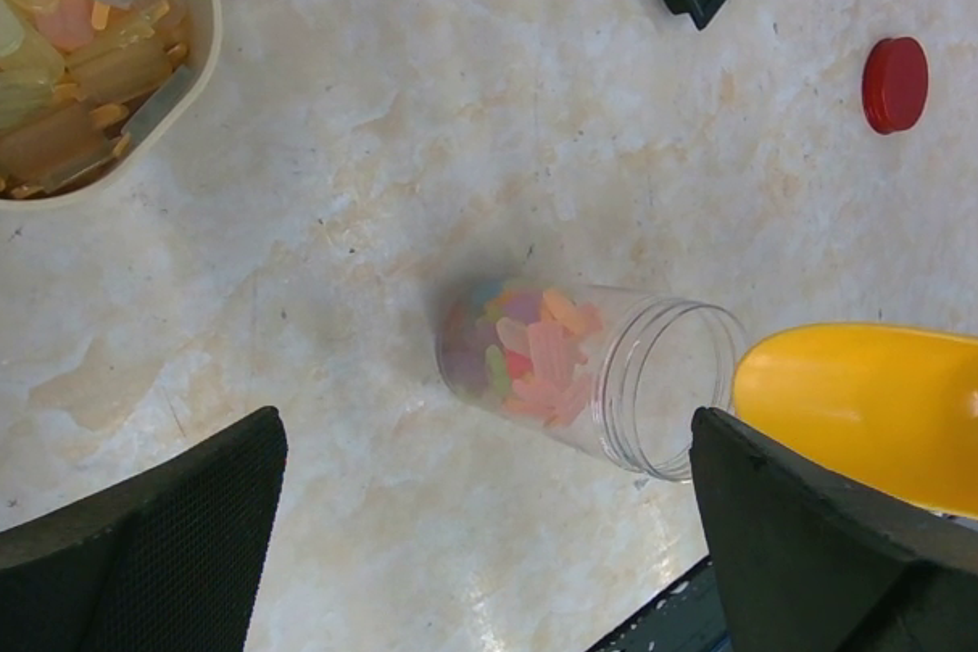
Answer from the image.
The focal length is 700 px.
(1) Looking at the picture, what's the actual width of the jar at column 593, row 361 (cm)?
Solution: 6 centimeters wide.
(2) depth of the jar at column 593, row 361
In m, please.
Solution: About 0.23 meters from the camera.
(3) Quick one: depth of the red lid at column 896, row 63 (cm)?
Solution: About 47 centimeters.
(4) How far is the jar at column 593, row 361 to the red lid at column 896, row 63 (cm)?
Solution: Estimated: 39 centimeters.
